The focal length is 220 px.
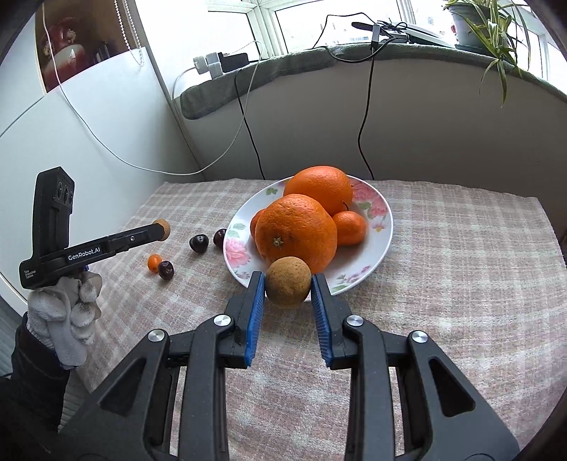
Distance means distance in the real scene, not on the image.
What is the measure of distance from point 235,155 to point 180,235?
275 millimetres

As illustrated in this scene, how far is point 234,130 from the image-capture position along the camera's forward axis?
0.468 m

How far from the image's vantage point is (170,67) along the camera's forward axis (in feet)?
1.445

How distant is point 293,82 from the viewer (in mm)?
345

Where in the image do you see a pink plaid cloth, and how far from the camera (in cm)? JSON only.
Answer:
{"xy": [461, 266], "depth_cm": 16.3}

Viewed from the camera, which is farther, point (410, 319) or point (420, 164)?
point (420, 164)

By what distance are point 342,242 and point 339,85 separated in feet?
0.945

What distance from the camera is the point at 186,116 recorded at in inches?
19.23

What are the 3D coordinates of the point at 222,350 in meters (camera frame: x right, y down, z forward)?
(-0.022, 0.043, 0.064)

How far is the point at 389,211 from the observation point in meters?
0.198

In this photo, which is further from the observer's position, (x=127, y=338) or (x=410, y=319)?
(x=127, y=338)

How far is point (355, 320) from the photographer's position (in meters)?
0.075

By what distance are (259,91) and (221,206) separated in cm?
24.5

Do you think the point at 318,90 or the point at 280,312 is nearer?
the point at 280,312

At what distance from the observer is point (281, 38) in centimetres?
84.7

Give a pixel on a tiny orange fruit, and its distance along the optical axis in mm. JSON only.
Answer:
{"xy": [153, 261], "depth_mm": 273}

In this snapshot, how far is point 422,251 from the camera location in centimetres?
19.2

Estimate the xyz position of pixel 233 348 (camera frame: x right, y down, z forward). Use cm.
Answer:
(-1.8, 4.3, 6.5)

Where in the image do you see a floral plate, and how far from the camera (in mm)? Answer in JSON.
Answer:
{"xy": [381, 231], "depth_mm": 194}

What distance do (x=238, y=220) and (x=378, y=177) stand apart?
30.2 centimetres
